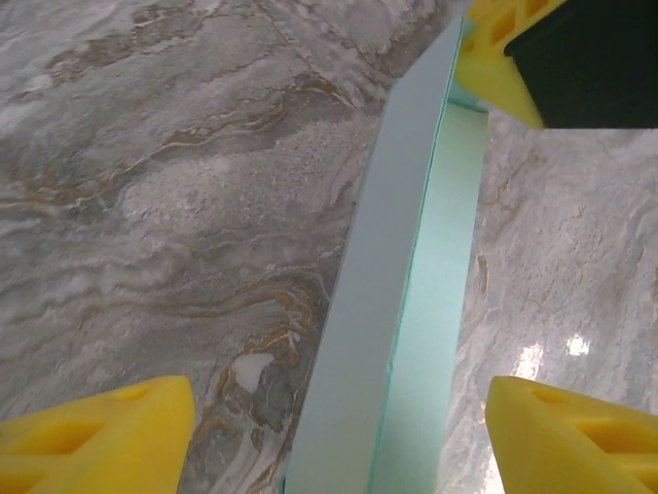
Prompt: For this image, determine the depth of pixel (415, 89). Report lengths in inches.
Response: About 5.7 inches

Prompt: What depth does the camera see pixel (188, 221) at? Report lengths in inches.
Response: About 9.4 inches

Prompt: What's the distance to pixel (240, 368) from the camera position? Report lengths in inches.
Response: About 8.3 inches

